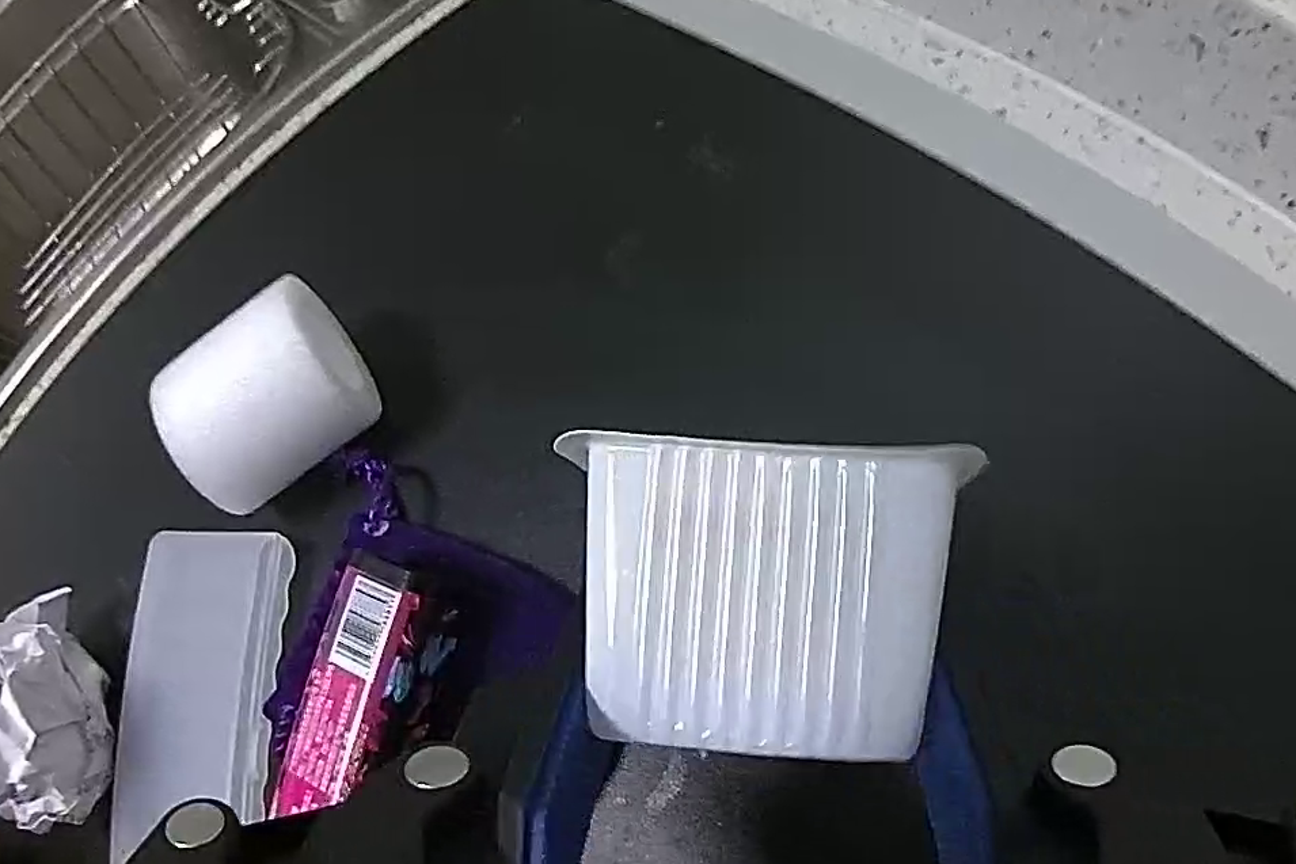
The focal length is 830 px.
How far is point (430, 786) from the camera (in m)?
0.073
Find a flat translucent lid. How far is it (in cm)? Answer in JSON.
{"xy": [198, 680], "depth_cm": 16.1}
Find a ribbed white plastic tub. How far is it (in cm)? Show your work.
Position in the image: (760, 596)
Edges: (584, 592), (940, 605)
Size in the image = √((940 − 584)² + (605 − 592)²) = 356 px
Actual size ≈ 4.1 cm
Depth = focal length × actual size / size in the image = 830 × 4.1 / 356 = 9.6 cm
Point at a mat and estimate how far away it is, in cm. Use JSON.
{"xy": [889, 243], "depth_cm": 20.6}
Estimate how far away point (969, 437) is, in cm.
18.0
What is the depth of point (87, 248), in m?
0.261
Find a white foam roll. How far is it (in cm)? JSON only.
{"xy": [263, 389], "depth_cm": 16.2}
